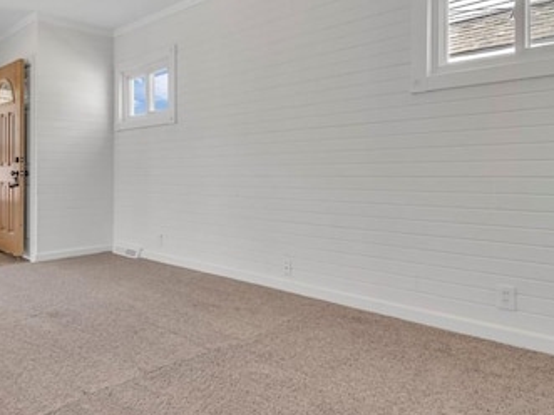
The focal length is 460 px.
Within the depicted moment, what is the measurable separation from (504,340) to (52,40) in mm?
4984

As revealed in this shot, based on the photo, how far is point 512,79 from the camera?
2768 millimetres

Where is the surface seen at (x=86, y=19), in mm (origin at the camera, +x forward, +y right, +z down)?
(4829, -2173, -2143)

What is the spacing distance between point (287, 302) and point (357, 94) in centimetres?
162

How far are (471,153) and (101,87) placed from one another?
13.6ft

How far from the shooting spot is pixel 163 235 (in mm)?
4904

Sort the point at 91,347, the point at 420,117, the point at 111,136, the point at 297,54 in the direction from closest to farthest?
the point at 91,347
the point at 420,117
the point at 297,54
the point at 111,136

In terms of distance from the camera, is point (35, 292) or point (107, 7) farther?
point (107, 7)

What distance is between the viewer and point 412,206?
10.5 ft

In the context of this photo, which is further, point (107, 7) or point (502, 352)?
point (107, 7)

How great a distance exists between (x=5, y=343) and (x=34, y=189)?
2.68 m

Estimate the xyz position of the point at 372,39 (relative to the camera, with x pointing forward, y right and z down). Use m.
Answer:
(3.26, 0.65, -1.19)

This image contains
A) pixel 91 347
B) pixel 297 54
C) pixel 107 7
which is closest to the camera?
pixel 91 347

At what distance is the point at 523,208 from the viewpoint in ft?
9.20

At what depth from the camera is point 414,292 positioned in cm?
321

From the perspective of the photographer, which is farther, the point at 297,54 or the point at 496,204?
the point at 297,54

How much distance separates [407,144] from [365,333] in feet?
4.11

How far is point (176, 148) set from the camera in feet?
15.5

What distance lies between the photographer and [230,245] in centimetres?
429

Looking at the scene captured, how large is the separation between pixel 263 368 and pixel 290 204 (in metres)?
1.67

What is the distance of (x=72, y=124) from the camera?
196 inches

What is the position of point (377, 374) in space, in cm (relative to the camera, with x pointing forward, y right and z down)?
(240, 47, 81)

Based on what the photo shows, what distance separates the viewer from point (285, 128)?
12.5ft
